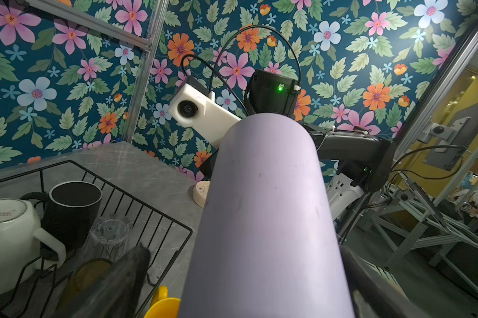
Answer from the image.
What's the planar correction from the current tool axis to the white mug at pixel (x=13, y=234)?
left by 31.3 centimeters, down by 13.2 centimeters
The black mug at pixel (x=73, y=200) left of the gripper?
yes
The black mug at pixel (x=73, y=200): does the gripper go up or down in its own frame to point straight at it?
down
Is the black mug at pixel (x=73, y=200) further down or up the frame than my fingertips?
up
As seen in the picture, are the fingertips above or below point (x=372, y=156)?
below
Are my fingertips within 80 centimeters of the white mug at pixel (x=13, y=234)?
yes
